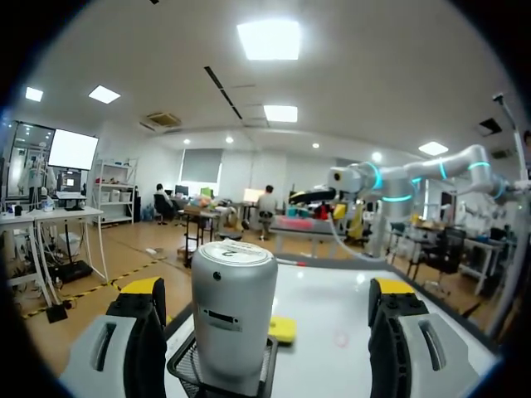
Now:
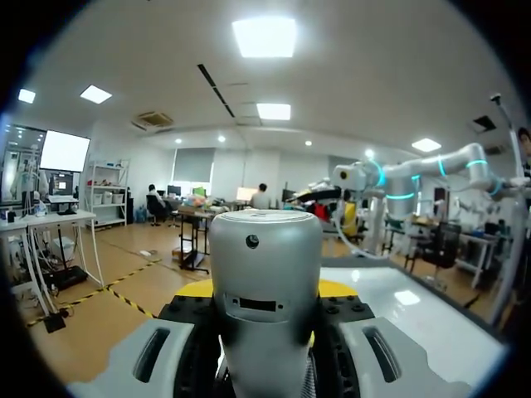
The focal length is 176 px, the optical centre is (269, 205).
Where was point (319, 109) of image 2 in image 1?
[325, 112]
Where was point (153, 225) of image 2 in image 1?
[160, 224]
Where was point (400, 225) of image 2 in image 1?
[404, 229]
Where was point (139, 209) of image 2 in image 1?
[146, 208]
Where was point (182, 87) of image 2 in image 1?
[189, 89]
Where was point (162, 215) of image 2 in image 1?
[169, 215]
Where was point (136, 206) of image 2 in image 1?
[143, 204]
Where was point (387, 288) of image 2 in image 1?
hidden
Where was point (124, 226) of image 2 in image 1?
[131, 224]
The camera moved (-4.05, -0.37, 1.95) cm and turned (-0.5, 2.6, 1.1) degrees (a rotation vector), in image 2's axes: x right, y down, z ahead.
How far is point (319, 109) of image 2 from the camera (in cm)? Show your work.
In image 1: (325, 112)
Lens distortion: too large to triangulate
Depth by eye: about 276.1 cm
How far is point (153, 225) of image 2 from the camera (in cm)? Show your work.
In image 1: (160, 224)
Lens distortion: too large to triangulate
Depth by eye: about 395.2 cm
